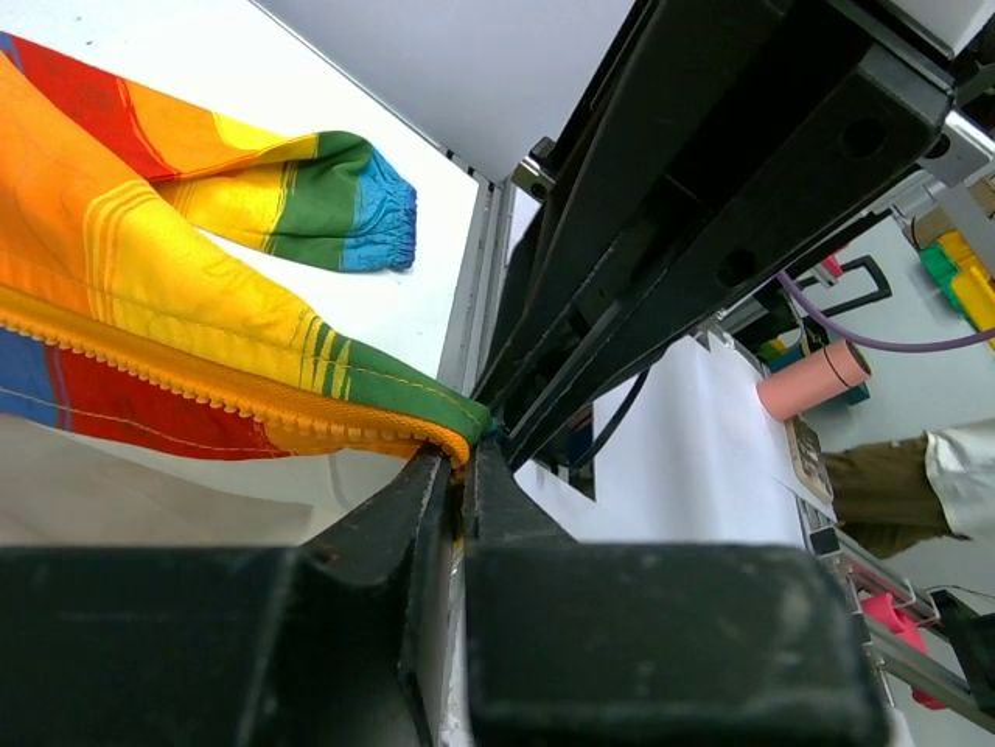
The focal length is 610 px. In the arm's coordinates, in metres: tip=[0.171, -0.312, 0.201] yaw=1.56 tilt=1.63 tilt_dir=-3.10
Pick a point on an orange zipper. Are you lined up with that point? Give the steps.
Orange zipper: at (282, 405)
Where the gripper would land if lowered vertically: (202, 656)
Gap right in the picture ≈ -0.040 m (measured in the arm's xy plane; from this camera angle, the point appears right of the landing spot)
Gap up in the picture ≈ 0.005 m
Picture right, in the arm's axes = (cos(yaw), sin(yaw)) = (cos(1.56), sin(1.56)) = (0.011, 1.000)
Picture up, in the arm's axes = (-sin(yaw), cos(yaw)) = (-1.000, 0.011)
Move = gap right × picture right + gap up × picture up = -0.040 × (0.011, 1.000) + 0.005 × (-1.000, 0.011) = (-0.005, -0.040) m
Target = tip + move = (0.171, -0.312) + (-0.005, -0.040) = (0.166, -0.352) m
Length of the move = √((-0.005)² + (-0.040)²) = 0.040 m
Lined up (within 0.02 m)? 0.040 ≥ 0.02, so no
